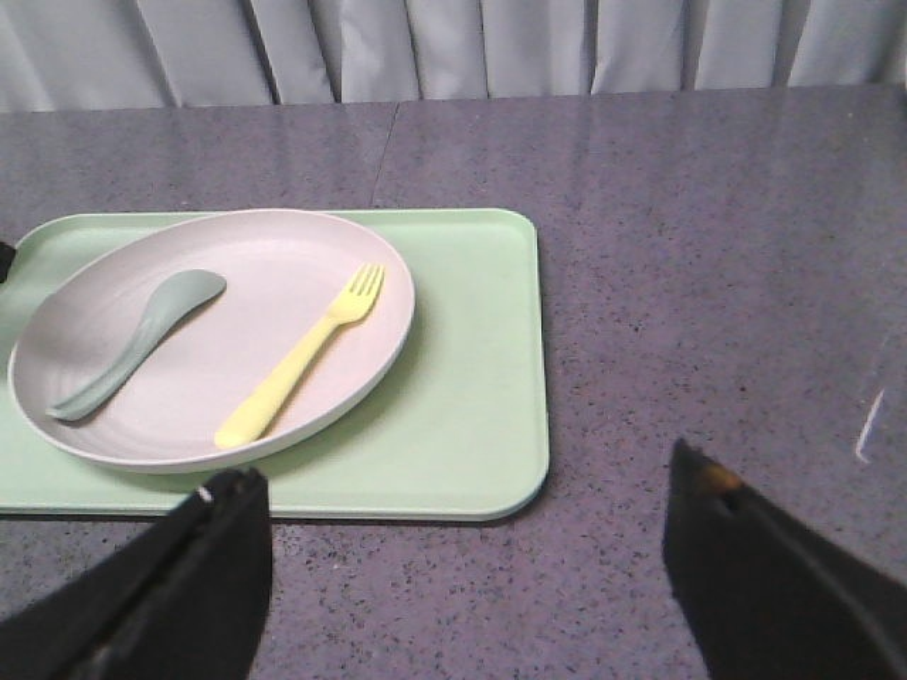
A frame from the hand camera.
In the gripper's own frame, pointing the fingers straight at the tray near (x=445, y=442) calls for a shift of 0.006 meters left and 0.114 meters down.
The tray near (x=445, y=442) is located 0.247 meters from the end effector's fingertips.
